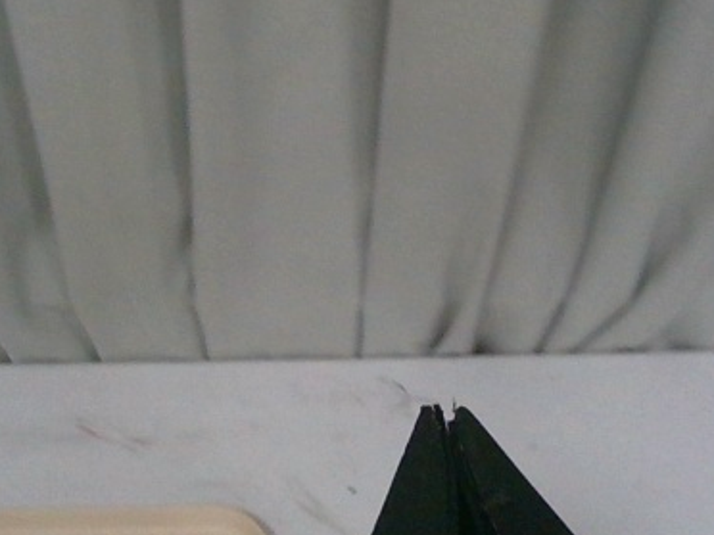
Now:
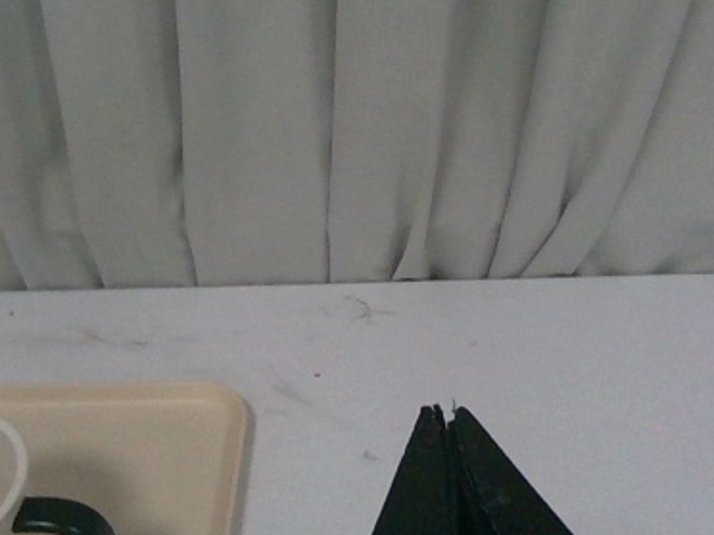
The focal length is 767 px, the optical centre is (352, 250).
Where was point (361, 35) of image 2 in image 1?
[416, 95]
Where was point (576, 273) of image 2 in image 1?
[645, 347]
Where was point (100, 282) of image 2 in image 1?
[96, 355]
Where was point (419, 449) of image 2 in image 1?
on the gripper
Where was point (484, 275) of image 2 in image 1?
[539, 349]
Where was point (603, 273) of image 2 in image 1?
[675, 348]
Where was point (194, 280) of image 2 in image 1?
[205, 355]
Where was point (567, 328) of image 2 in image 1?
[640, 424]
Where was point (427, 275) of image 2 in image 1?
[473, 349]
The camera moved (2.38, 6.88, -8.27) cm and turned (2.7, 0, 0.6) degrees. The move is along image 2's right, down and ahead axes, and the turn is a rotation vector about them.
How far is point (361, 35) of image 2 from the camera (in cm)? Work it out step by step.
Same point in image 1: (416, 95)
Lens distortion: small
Without the rotation = (416, 95) rotated by (-2.7, 0, -0.6) degrees = (414, 132)
Shift in y = 132 - 35 = 97 px
Pixels from centre = 132 - 250 = -118 px
Depth = (focal length * move down - pixels from centre * move ahead) / shift = (767 * 6.88 - (-118) * (-8.27)) / 97 = (5276.96 - 975.86) / 97 = 4301.1 / 97 = 44.3 cm
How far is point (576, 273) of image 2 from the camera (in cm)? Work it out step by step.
Same point in image 1: (645, 347)
Lens distortion: small
Without the rotation = (645, 347) rotated by (-2.7, 0, -0.6) degrees = (648, 381)
Shift in y = 381 - 273 = 108 px
Pixels from centre = 381 - 250 = 131 px
Depth = (focal length * move down - pixels from centre * move ahead) / shift = (767 * 6.88 - 131 * (-8.27)) / 108 = (5276.96 - (-1083.37)) / 108 = 6360.33 / 108 = 58.9 cm
